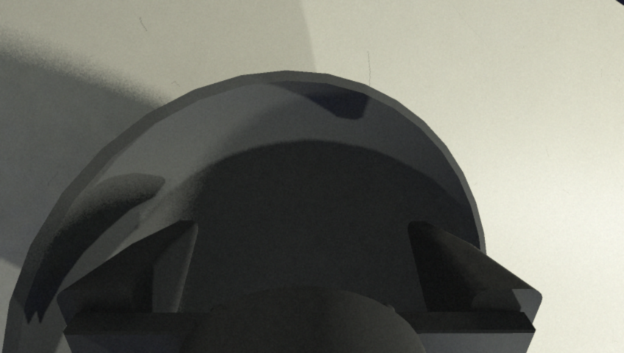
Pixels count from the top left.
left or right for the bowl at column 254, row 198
left
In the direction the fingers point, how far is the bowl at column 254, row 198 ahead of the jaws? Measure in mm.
34
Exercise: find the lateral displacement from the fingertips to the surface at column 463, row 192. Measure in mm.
right: 61
